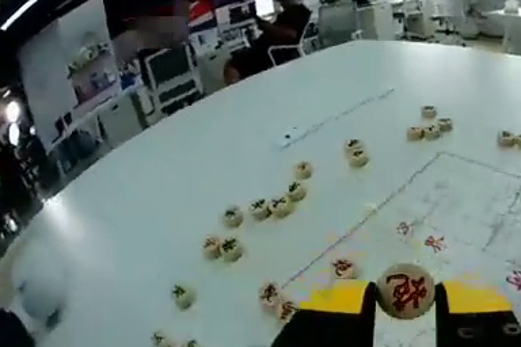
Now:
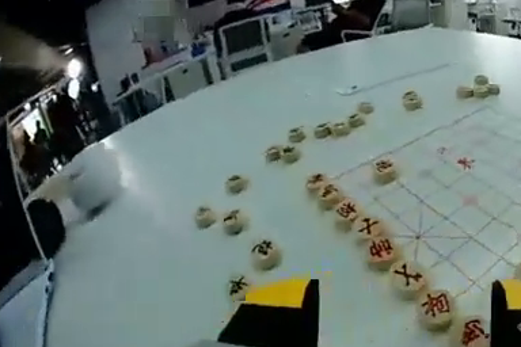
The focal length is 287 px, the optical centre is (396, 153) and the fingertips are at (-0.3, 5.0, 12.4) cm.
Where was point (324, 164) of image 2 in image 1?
[272, 264]
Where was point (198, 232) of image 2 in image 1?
out of view
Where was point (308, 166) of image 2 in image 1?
[256, 266]
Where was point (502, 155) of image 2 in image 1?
[472, 222]
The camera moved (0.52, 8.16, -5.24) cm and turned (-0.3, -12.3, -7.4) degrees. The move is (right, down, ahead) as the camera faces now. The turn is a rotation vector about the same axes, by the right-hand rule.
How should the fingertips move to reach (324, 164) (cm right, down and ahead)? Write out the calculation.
Same point in image 1: (272, 264)
Lens distortion: too large to triangulate
Depth ≈ 33.0 cm
Right of the camera ≈ -8.5 cm
Down from the camera ≈ 1.4 cm
From the fingertips = (right, down, depth) − fingertips = (-8.5, 1.4, 33.0) − (-0.3, 5.0, 12.4) = (-8.2, -3.6, 20.6) cm
Between the fingers? no
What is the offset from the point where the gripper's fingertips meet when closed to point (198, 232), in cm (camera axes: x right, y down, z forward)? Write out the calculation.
Same point in image 1: out of view, so can't triangulate
Depth ≈ 24.0 cm
Right of the camera ≈ -20.8 cm
Down from the camera ≈ 8.3 cm
From the fingertips = (right, down, depth) − fingertips = (-20.8, 8.3, 24.0) − (-0.3, 5.0, 12.4) = (-20.5, 3.3, 11.6) cm
Between the fingers? no
